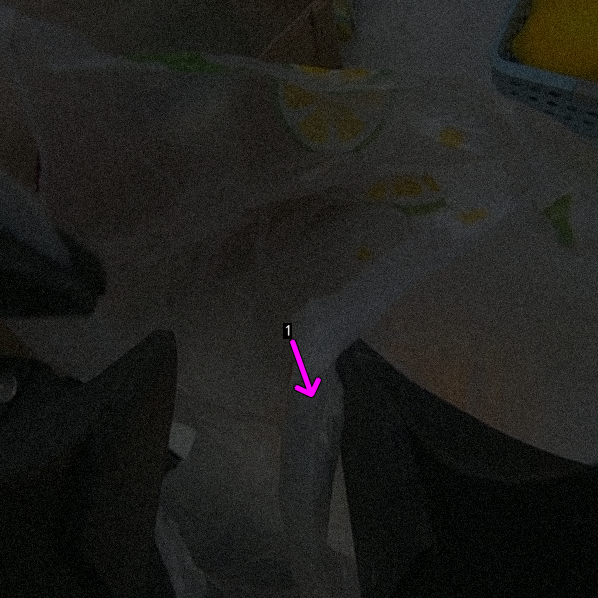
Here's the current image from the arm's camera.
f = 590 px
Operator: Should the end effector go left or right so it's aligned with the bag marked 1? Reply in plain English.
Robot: Easy: right.
